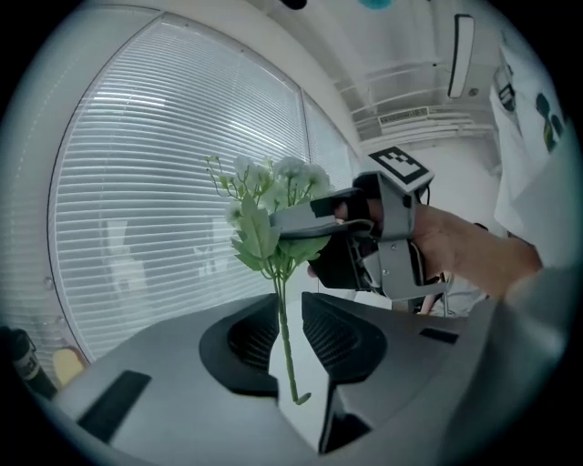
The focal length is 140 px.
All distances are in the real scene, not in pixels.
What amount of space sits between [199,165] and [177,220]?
194mm

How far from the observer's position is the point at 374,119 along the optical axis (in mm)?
1995

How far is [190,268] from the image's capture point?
1.183 ft

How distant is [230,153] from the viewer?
17.95 inches

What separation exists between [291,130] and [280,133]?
4.68 inches

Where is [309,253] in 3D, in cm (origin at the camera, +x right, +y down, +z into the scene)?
(1.8, 2.2, 13.1)

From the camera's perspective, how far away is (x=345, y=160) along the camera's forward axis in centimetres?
147.8

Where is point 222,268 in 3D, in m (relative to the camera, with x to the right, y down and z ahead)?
(-0.237, 0.129, 0.440)

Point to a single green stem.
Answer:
[284, 337]

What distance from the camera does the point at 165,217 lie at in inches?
12.13

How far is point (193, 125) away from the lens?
13.39 inches

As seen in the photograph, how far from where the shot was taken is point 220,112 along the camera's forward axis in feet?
1.33

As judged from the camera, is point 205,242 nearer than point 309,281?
Yes

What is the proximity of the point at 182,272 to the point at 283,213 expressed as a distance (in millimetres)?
410

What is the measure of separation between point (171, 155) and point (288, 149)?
0.57 meters

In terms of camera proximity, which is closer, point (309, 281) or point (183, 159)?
point (183, 159)

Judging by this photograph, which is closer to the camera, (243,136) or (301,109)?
(243,136)

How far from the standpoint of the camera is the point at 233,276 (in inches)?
18.44
